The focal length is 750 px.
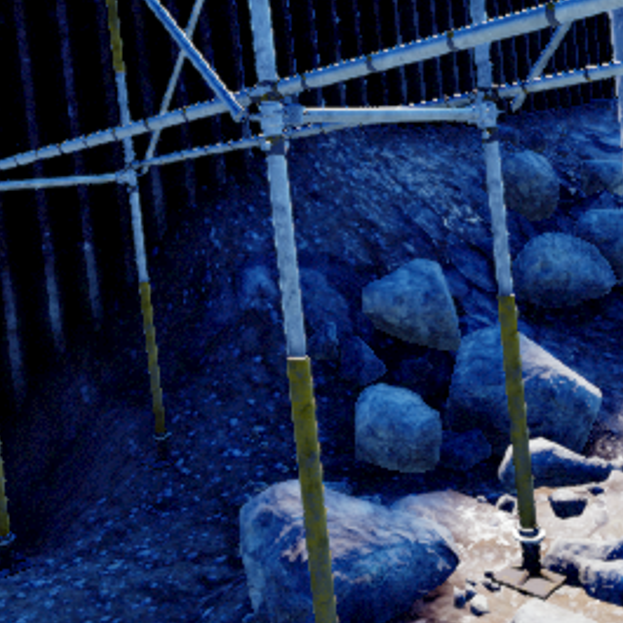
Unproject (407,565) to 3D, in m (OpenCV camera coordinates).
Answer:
(0.55, 1.40, 4.47)

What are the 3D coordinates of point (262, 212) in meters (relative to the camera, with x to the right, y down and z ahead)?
(-0.65, -1.37, 9.96)

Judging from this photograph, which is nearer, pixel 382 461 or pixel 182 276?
pixel 382 461

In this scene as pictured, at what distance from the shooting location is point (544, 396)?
614 cm

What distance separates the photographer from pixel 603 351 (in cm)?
873

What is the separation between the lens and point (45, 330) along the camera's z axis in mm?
8816

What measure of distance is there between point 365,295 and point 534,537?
4.30 m

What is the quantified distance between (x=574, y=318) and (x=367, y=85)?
525 cm

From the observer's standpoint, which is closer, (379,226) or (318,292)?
(318,292)

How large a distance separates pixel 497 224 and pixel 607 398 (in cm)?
364

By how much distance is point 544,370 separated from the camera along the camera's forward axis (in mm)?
6261

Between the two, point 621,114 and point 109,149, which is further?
point 109,149

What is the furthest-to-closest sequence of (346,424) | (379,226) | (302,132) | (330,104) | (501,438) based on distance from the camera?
(330,104), (379,226), (346,424), (501,438), (302,132)

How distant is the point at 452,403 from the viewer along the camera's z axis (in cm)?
671

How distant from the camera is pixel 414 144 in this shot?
12112 millimetres

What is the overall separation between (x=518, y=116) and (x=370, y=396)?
997 cm

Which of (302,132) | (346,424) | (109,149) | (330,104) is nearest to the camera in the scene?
(302,132)

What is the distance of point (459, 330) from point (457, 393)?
5.84 feet

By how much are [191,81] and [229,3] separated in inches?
50.3

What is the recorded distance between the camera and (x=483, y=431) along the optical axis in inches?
261

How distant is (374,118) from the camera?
335cm

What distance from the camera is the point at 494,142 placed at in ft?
12.9

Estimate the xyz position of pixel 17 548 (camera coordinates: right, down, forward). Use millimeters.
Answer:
(-2783, 2189, 7558)
